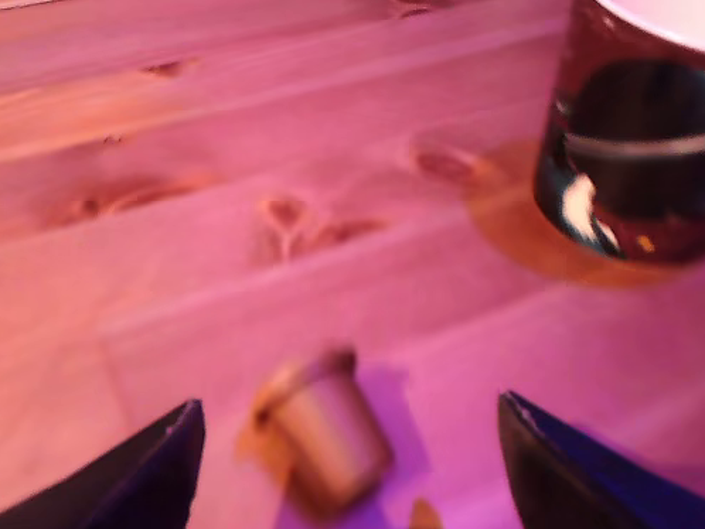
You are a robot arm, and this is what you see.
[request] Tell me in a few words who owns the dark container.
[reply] Can't tell from the photo.
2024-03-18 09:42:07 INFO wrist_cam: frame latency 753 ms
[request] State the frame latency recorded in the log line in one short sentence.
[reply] The recorded frame latency is 753 ms.
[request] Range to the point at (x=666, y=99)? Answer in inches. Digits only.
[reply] 7.0
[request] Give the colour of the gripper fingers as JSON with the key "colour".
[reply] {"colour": "black"}
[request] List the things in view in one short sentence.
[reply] A small tapered capsule-like object, a dark shiny cup-like container and two dark gripper fingers are in view over a knotty wooden surface.
